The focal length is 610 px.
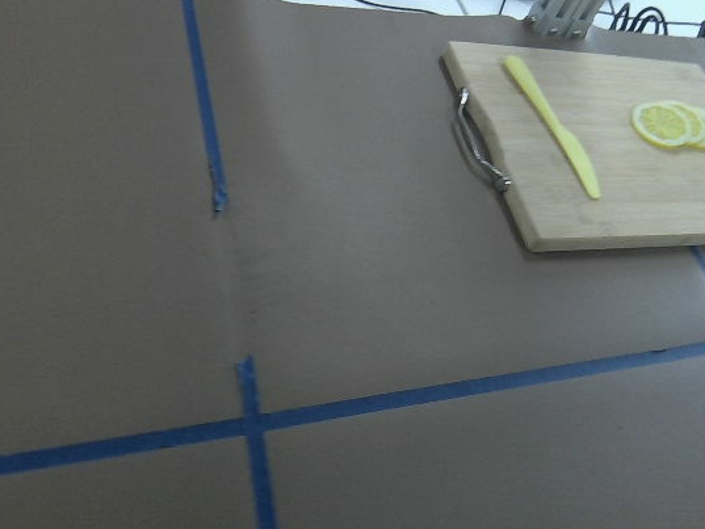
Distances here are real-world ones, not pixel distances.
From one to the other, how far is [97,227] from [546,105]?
39.6 centimetres

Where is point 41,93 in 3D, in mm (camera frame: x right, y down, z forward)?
(-224, -123, 440)

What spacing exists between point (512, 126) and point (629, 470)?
291 millimetres

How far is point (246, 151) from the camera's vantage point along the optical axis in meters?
0.459

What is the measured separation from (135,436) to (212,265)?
0.116 metres

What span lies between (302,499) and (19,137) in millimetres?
302

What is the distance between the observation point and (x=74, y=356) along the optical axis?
0.341m

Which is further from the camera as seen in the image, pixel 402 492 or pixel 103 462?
pixel 402 492

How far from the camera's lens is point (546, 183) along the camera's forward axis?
499mm

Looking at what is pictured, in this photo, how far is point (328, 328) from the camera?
0.391m

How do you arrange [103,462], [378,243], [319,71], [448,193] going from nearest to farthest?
[103,462] → [378,243] → [448,193] → [319,71]

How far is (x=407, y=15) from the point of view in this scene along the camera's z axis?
617 mm

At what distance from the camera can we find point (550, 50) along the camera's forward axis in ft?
2.025

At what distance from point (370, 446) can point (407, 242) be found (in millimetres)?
157

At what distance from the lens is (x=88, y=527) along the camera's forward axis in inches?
11.70

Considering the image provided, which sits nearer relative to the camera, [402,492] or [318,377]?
[402,492]

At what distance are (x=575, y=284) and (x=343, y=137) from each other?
217mm

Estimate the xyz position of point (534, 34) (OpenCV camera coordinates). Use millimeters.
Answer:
(196, -247, 646)

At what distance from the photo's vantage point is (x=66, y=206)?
393 millimetres

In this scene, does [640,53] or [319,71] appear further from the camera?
[640,53]

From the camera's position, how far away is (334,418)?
359mm

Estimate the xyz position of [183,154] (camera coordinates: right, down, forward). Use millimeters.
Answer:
(-122, -80, 441)

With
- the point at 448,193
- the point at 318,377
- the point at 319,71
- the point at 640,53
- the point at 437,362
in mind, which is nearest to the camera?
the point at 318,377
